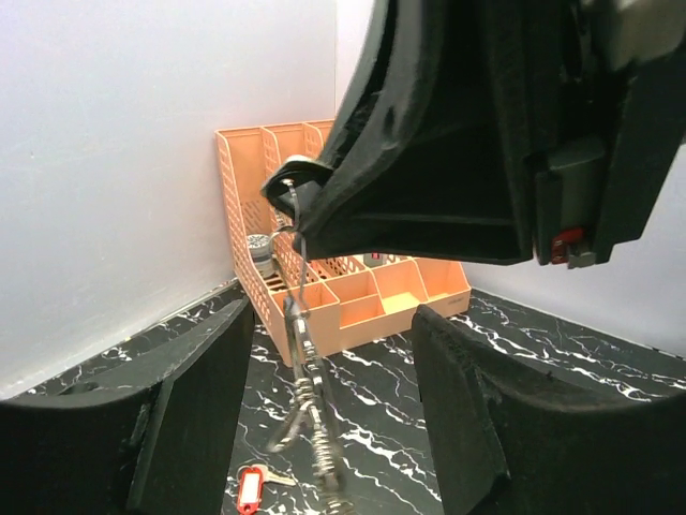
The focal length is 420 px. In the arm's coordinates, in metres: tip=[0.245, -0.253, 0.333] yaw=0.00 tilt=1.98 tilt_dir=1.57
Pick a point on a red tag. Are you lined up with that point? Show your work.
Red tag: pixel (251, 480)
Where the gripper would land if lowered straight down: (330, 313)
Offset right in the picture ≈ -0.086 m
Offset up in the picture ≈ 0.161 m (measured in the arm's xy plane; from this camera angle, the point appears below the landing spot)
Picture right, in the arm's axes = (cos(yaw), sin(yaw)) = (cos(0.00), sin(0.00)) = (1.000, 0.000)
Picture up, in the arm's axes = (-sin(yaw), cos(yaw)) = (0.000, 1.000)
Move = offset right * picture right + offset up * picture up = -0.086 * (1.000, 0.000) + 0.161 * (0.000, 1.000) = (-0.086, 0.161) m
New position = tip + move = (0.245, -0.253) + (-0.086, 0.161) = (0.159, -0.092) m
Distance to move = sqrt((-0.086)^2 + 0.161^2) = 0.183 m
Lined up (within 0.02 m)? 0.183 >= 0.02, so no
